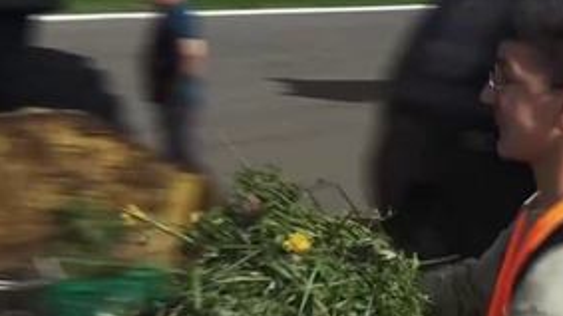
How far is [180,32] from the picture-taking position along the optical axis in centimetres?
947

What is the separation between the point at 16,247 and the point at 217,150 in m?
6.61

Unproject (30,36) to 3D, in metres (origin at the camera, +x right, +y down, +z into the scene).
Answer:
(-1.64, -0.79, 9.13)

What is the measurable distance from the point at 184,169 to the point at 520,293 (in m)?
3.94

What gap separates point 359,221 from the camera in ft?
7.42

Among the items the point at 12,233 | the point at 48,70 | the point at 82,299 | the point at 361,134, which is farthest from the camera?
the point at 361,134

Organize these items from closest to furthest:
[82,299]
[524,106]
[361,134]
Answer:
[524,106]
[82,299]
[361,134]

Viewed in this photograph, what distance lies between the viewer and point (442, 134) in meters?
5.94

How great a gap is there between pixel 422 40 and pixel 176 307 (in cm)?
444

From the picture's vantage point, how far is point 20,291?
15.3ft

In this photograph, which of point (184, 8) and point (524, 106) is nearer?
point (524, 106)

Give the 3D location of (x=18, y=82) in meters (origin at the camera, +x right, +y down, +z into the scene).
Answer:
(-1.52, -0.44, 8.04)

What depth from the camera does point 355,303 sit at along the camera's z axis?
2.03 meters

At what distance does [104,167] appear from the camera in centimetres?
538

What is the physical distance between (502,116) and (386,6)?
3396 centimetres

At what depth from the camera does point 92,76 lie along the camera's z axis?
28.5ft

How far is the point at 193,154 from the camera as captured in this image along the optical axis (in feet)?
32.1

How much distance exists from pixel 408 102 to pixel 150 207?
1.45m

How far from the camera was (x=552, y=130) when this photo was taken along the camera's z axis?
1831 mm

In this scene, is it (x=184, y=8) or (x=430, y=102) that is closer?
(x=430, y=102)

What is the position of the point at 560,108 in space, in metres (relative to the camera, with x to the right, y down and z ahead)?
(0.37, -0.07, 1.81)

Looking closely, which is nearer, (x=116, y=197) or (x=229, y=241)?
(x=229, y=241)

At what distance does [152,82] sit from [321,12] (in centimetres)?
2224
